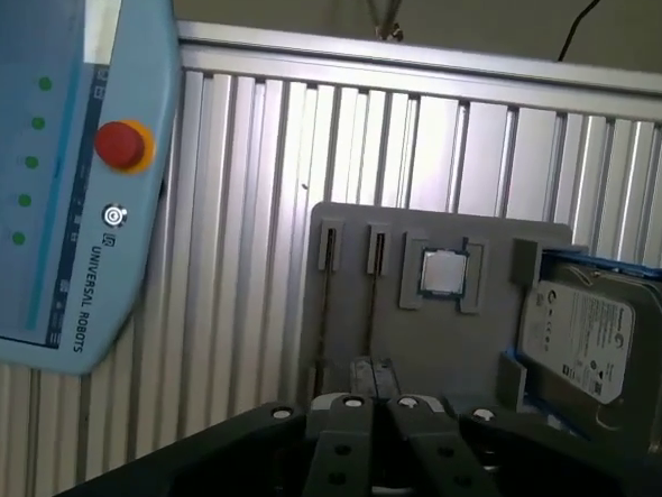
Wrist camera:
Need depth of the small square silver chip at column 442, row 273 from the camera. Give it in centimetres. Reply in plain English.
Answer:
The camera sees the small square silver chip at column 442, row 273 at a depth of 33.4 centimetres.
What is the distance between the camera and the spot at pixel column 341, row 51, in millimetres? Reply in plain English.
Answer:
From where the picture was taken, the spot at pixel column 341, row 51 is about 335 millimetres away.
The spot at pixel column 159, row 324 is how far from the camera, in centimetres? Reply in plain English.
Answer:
The z-distance from the camera to the spot at pixel column 159, row 324 is 35.5 centimetres.
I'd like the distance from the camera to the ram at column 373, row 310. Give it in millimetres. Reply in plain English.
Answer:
The estimated depth of the ram at column 373, row 310 from the camera is 342 millimetres.
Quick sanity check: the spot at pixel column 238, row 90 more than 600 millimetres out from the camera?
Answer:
No.
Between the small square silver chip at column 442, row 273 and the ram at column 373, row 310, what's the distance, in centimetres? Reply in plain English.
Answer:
Taking depth into account, the small square silver chip at column 442, row 273 and the ram at column 373, row 310 are 6.0 centimetres apart.
